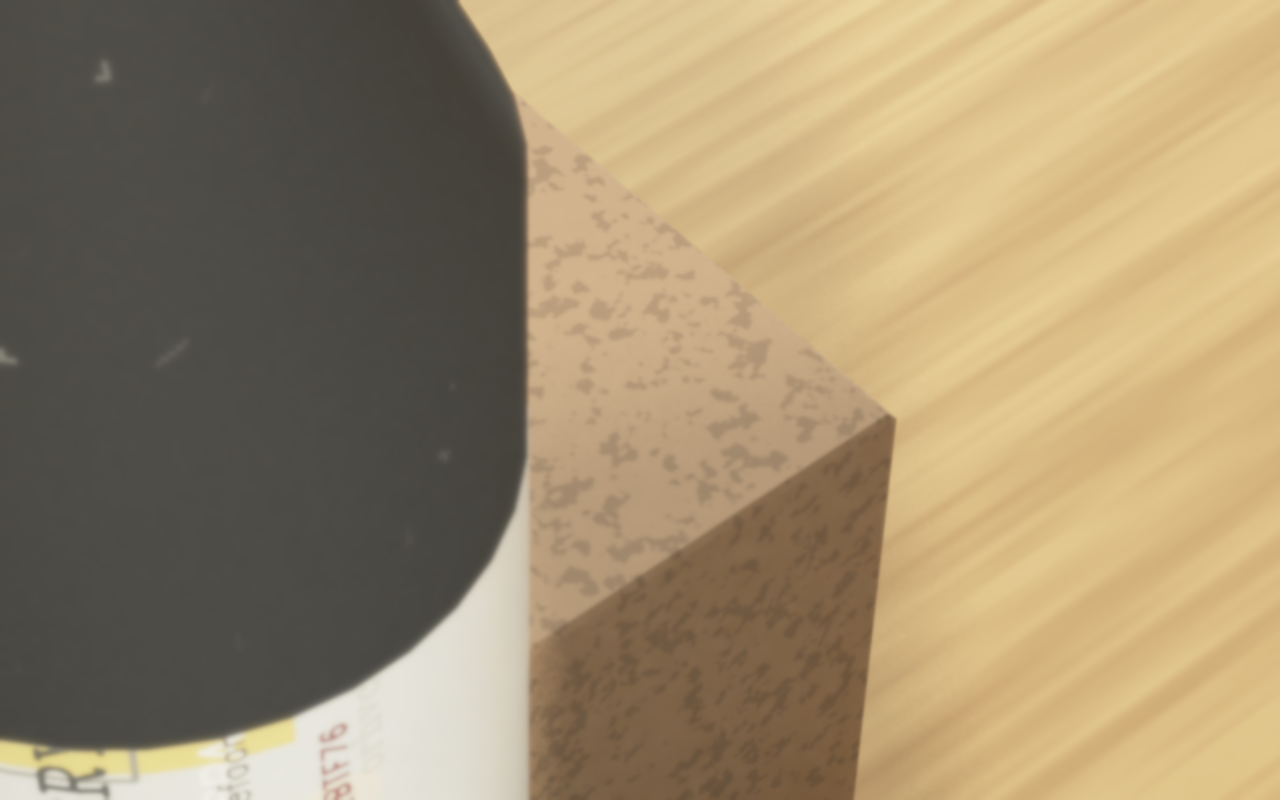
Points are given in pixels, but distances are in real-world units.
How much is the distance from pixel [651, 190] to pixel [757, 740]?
About 140 millimetres
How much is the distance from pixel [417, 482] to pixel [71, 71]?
About 54 millimetres
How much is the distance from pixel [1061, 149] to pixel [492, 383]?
About 284 millimetres
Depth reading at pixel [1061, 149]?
About 608 millimetres
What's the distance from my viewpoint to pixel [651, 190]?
About 599 millimetres
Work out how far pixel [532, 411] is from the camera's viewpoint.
About 454 millimetres
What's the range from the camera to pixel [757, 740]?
About 484 millimetres
